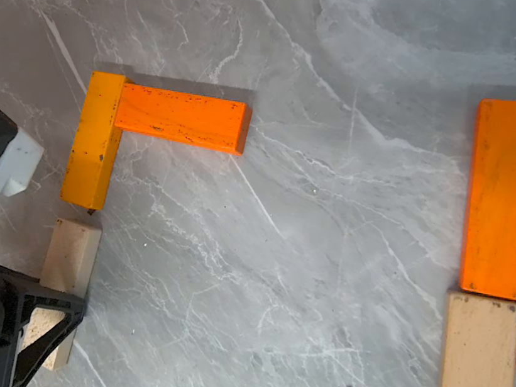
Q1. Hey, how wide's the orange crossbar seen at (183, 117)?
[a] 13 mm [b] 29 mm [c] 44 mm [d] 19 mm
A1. [b] 29 mm

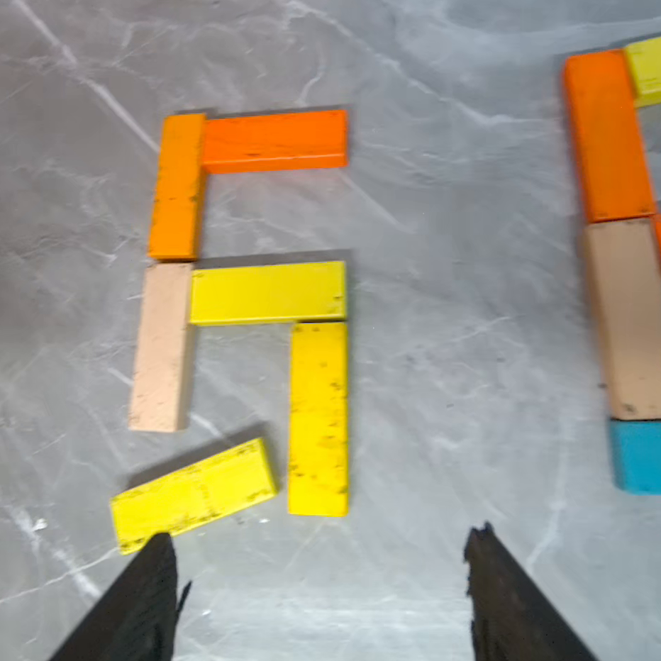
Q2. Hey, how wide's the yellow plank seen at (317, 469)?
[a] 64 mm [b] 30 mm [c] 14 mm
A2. [b] 30 mm

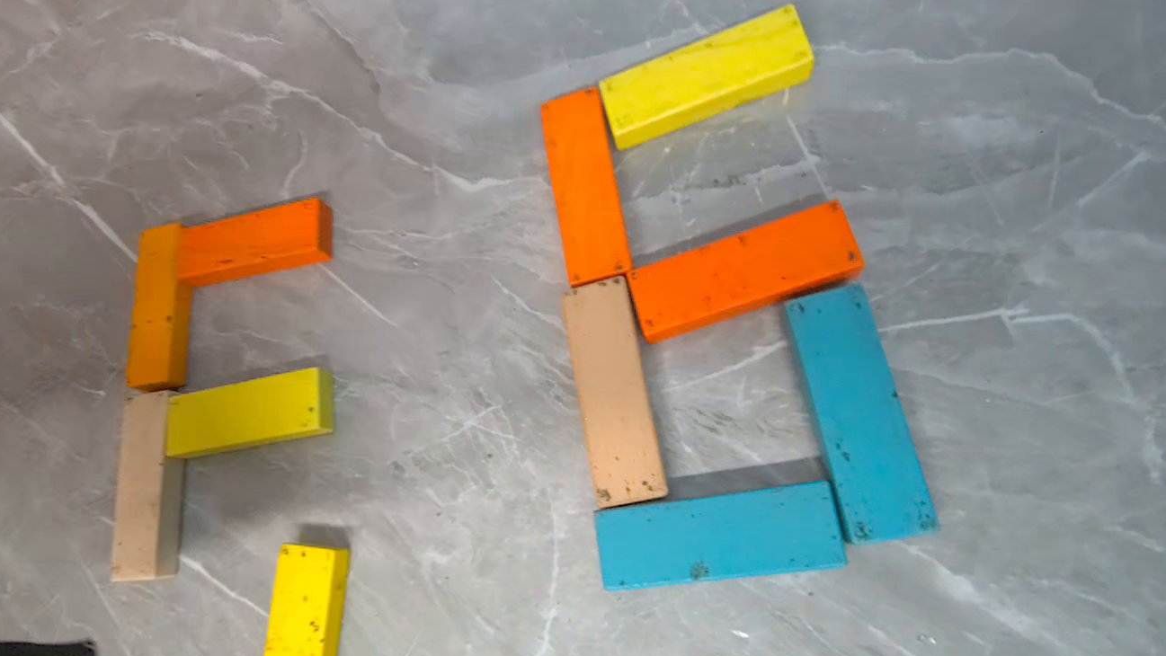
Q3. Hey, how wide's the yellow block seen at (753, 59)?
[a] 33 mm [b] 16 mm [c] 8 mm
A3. [a] 33 mm

